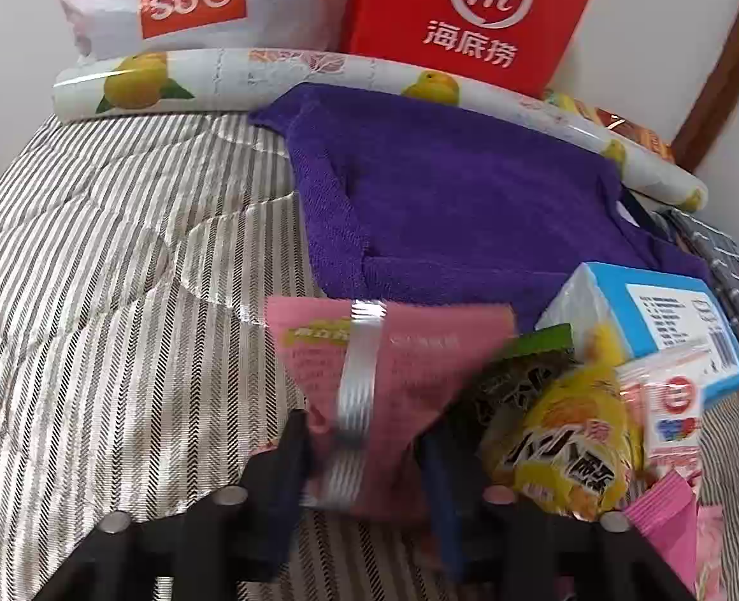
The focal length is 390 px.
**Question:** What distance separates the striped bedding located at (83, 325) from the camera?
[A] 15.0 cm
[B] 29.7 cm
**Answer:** [A] 15.0 cm

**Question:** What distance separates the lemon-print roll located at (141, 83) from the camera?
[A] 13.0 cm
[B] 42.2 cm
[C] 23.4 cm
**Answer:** [C] 23.4 cm

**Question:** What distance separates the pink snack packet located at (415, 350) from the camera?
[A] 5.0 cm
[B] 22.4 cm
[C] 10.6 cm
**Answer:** [C] 10.6 cm

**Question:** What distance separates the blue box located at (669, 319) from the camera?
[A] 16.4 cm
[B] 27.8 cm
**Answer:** [A] 16.4 cm

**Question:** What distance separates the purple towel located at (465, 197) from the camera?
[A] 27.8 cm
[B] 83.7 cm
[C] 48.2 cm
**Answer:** [A] 27.8 cm

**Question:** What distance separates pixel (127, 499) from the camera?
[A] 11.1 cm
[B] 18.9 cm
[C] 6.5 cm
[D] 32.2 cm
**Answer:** [A] 11.1 cm

